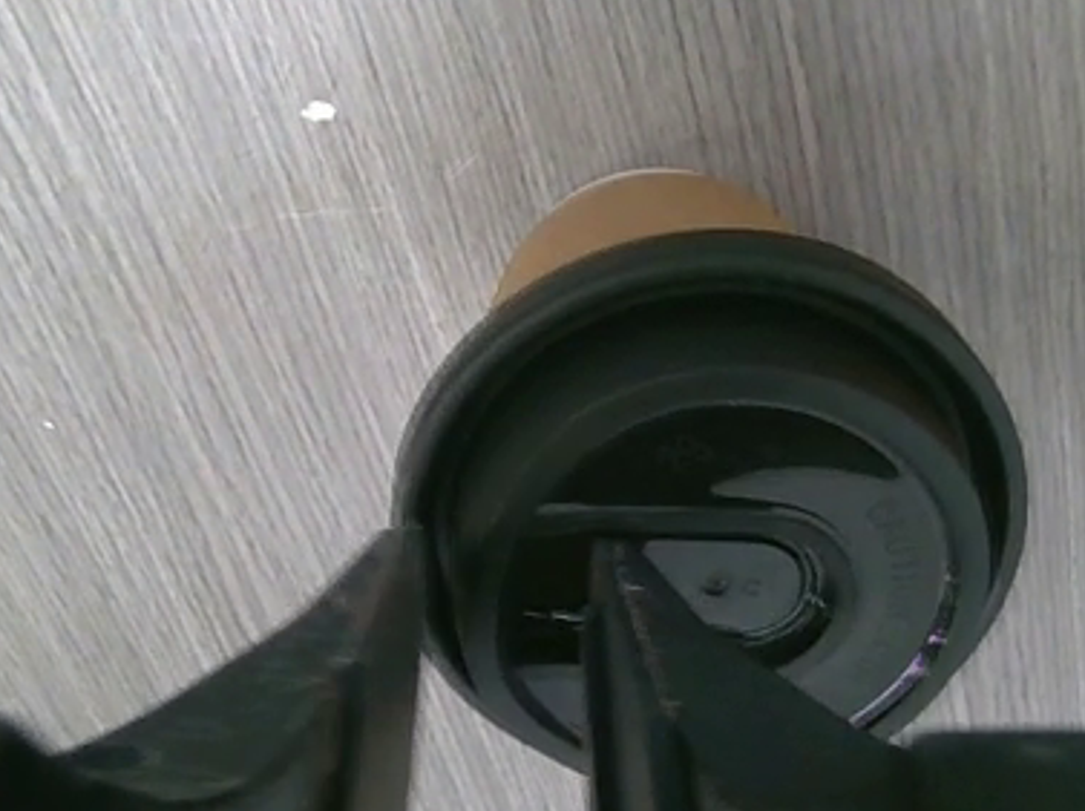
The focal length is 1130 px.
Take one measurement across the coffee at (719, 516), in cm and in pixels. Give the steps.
True size ≈ 8.0 cm
Opposite edges: (459, 347), (958, 672)
Size in pixels = √((958 - 459)² + (672 - 347)²) = 596 px
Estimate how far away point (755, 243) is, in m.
0.138
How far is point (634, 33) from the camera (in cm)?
21.4
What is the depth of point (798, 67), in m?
0.217
